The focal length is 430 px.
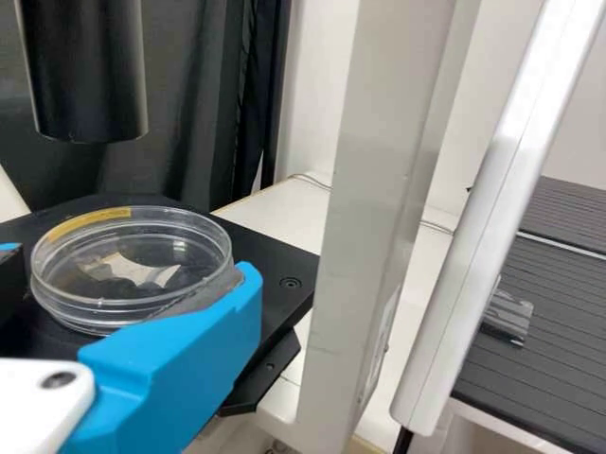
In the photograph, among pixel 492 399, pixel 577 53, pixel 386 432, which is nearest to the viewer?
pixel 577 53

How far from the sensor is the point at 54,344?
0.507ft

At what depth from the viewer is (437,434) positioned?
0.21m

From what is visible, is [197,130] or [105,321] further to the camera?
[197,130]

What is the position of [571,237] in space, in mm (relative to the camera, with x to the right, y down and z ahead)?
(239, 10, 382)

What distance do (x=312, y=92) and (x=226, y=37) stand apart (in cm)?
21.8

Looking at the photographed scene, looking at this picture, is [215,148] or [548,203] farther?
[215,148]

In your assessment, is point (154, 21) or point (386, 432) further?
point (154, 21)

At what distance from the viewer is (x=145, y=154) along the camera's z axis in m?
0.84

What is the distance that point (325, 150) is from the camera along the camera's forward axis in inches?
35.37

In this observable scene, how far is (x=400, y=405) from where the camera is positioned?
17.6 centimetres

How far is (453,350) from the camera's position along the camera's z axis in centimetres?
16.3

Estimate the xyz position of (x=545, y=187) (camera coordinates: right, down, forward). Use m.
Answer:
(0.290, -0.046, 0.513)

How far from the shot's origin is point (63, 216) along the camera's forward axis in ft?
0.83

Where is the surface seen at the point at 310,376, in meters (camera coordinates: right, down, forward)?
(0.003, 0.054, 0.152)

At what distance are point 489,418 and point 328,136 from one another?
0.74m

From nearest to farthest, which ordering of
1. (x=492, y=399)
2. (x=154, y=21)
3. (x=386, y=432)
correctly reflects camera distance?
(x=492, y=399)
(x=386, y=432)
(x=154, y=21)

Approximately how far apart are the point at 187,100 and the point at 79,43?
0.76m

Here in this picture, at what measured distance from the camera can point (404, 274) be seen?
6.13 inches

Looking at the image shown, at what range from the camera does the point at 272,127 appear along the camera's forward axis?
35.27 inches

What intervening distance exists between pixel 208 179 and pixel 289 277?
826 millimetres

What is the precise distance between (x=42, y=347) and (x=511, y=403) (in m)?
0.20

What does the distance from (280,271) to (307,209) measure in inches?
21.33
